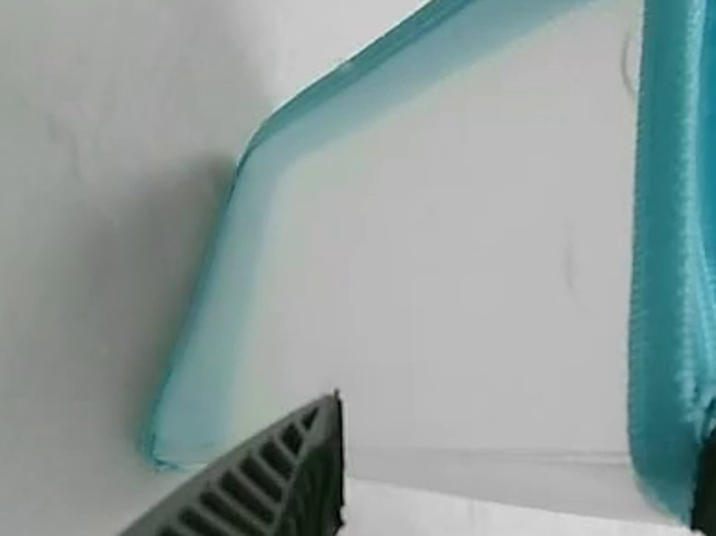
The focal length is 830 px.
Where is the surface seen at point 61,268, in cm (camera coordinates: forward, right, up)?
(30.5, -10.6, 0.0)

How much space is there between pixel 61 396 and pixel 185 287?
0.184ft

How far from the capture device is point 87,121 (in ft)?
1.045

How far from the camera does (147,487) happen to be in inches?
11.57

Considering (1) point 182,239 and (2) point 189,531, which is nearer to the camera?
(2) point 189,531

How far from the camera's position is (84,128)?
1.042 feet

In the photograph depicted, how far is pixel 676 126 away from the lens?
5.26 inches

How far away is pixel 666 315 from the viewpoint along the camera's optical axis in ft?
0.409

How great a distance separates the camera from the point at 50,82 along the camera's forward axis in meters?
0.319

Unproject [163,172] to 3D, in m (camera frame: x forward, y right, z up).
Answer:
(0.319, -0.074, 0.036)

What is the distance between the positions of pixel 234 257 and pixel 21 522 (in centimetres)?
11.2

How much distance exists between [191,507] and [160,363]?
8.20 inches

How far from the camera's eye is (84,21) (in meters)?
0.327

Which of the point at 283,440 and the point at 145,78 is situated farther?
the point at 145,78

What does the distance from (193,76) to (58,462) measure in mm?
152

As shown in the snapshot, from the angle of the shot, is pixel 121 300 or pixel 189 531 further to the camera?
pixel 121 300

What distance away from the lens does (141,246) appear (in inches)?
12.27
